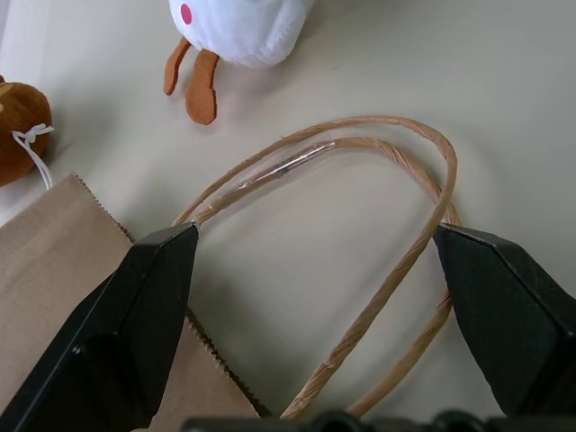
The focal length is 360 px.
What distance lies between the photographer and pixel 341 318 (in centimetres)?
10.3

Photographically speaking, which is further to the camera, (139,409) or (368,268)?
(368,268)

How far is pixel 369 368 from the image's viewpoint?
0.092 meters

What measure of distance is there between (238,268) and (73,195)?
0.248 ft

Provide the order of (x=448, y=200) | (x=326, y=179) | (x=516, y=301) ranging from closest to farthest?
(x=516, y=301) < (x=448, y=200) < (x=326, y=179)

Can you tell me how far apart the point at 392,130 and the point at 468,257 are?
0.055 meters

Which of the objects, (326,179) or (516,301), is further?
(326,179)

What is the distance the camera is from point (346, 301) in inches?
4.11

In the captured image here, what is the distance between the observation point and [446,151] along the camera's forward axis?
0.339 ft

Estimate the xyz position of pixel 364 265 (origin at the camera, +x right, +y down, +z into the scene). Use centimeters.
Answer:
(2.4, 1.4, 10.7)

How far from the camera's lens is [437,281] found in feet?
0.314

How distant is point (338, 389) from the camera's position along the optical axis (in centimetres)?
9.3

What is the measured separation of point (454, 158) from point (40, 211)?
0.499 feet

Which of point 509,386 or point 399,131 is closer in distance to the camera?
point 509,386

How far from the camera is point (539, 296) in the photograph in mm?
64

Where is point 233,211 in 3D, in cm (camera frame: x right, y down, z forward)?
(-2.0, -0.3, 13.7)

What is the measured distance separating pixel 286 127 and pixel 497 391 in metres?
0.109

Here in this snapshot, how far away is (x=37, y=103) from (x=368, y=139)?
0.199m

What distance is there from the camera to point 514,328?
0.068 m

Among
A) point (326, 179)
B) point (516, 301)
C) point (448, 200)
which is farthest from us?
point (326, 179)

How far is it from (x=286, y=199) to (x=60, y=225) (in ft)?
0.290

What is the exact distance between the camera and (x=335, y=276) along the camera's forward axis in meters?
0.110

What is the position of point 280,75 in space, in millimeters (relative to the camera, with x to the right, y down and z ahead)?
(-2, -62, 152)
